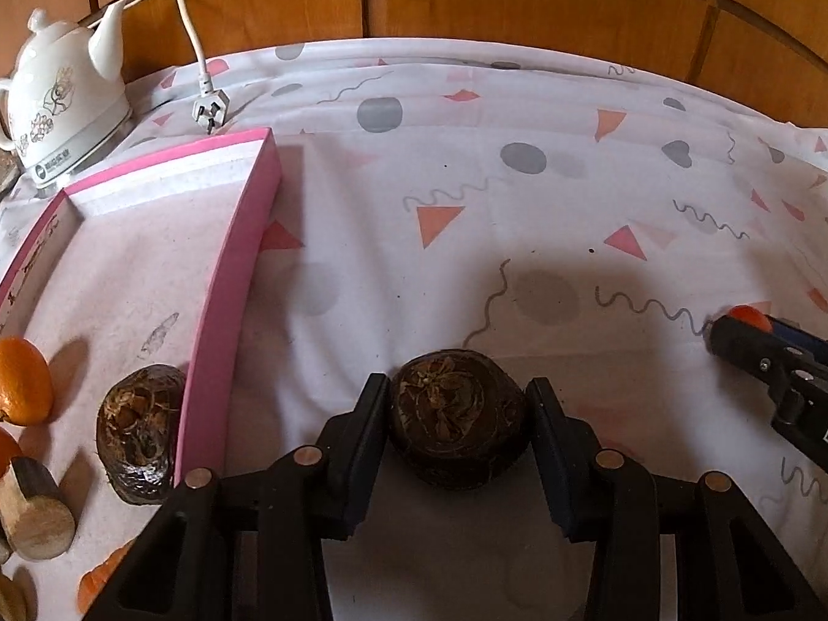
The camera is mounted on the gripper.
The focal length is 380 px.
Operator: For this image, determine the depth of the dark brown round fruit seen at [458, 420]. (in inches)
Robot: Around 3.8 in.
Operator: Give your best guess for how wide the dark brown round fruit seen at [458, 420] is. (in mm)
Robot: Around 39 mm.
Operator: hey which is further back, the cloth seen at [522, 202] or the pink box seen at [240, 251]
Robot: The cloth.
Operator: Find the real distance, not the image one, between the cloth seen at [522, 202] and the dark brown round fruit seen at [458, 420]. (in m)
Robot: Around 0.137 m.
